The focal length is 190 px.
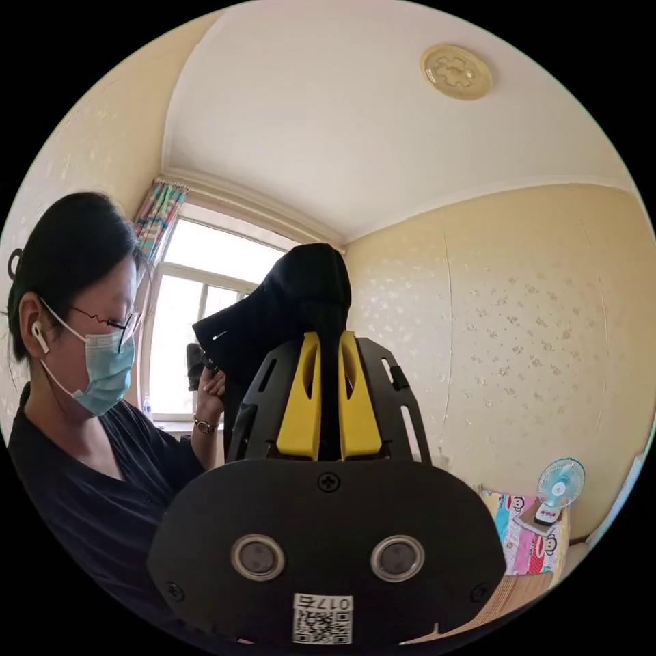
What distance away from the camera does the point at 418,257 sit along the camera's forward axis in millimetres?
1743

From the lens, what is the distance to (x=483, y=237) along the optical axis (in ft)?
4.013

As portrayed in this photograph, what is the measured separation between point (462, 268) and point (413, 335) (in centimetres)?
77.9

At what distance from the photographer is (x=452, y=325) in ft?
4.748

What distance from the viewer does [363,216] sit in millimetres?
2027

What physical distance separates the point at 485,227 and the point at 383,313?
1367 millimetres

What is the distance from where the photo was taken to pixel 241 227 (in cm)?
183.5

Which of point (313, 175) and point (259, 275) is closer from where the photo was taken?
point (313, 175)

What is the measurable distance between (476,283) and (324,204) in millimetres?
1790

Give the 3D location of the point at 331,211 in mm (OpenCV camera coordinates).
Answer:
(33, -1449, 2011)

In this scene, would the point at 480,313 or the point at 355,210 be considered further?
the point at 355,210

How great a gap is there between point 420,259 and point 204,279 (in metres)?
2.242

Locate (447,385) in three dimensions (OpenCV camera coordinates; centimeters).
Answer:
(101.1, 44.4, 141.1)

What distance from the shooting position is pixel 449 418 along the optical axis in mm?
1333

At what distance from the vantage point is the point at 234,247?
1.940 meters

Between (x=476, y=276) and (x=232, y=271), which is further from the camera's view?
(x=232, y=271)

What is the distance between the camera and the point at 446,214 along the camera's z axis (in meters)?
1.494

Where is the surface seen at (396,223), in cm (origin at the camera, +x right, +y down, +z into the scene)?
(80.5, -130.3, 196.4)

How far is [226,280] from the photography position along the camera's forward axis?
185.2 cm

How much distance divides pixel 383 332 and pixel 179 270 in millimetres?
2247

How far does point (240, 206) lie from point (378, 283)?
5.835 feet
